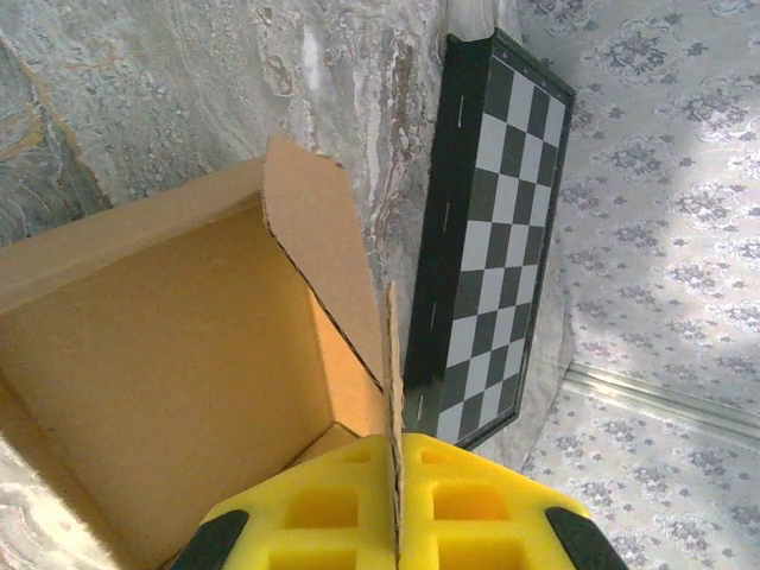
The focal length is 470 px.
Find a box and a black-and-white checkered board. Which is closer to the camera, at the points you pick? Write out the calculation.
Box: pixel (191, 344), depth ~ 22.4 cm
Black-and-white checkered board: pixel (520, 130), depth ~ 39.4 cm
Depths: 22.4 < 39.4
Closer: box
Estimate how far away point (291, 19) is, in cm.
24.8
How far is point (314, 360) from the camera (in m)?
0.288
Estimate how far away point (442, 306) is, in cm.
37.4
